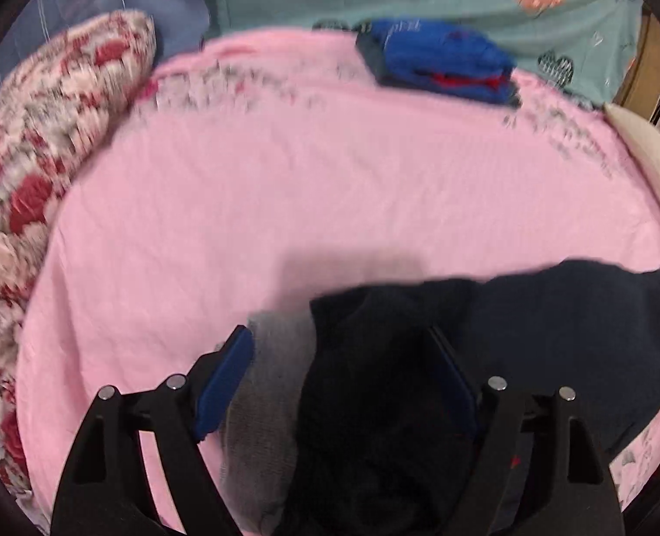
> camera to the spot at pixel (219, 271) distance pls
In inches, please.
6.4 in
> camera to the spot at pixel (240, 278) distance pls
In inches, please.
6.3 in
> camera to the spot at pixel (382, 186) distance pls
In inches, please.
7.9 in
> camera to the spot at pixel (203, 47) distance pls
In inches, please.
12.7 in
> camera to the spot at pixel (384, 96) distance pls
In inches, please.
10.6 in
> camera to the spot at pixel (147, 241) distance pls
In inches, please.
6.9 in
